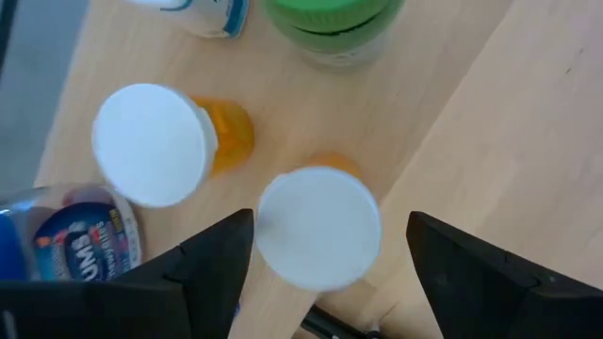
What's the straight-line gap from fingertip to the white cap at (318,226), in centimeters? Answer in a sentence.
The distance from the fingertips to the white cap at (318,226) is 0.5 centimeters.
